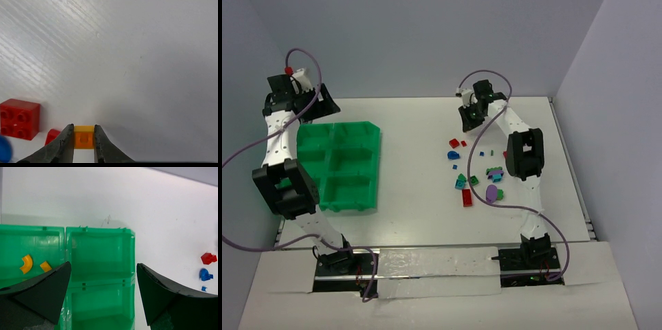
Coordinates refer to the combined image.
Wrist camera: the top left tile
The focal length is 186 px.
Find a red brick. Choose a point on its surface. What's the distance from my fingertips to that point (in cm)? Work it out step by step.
Where the fingertips would meet: at (84, 128), depth ≈ 14.9 cm
Red brick: at (20, 119), depth ≈ 16.8 cm
Forward = object depth - fingertip depth = 16.8 - 14.9 = 1.9 cm
Right of the fingertips ≈ -5.9 cm
Down from the fingertips ≈ -0.7 cm
Total distance = sqrt(forward^2 + right^2 + down^2) = sqrt(1.9^2 + (-5.9)^2 + (-0.7)^2) = 6.2 cm
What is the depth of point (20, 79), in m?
0.175
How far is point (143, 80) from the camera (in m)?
0.158
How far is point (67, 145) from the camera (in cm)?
9.8
